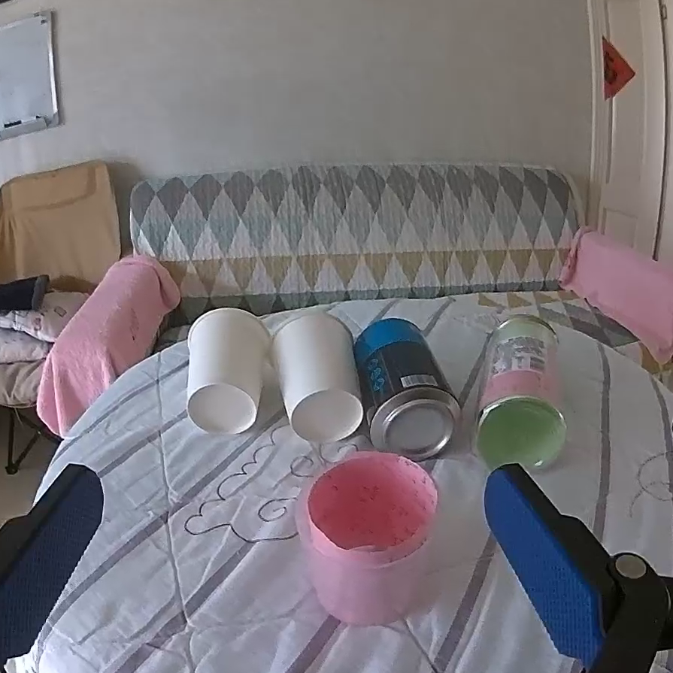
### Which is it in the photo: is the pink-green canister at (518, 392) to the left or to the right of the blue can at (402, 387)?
right

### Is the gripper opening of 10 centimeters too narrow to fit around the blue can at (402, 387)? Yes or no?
no

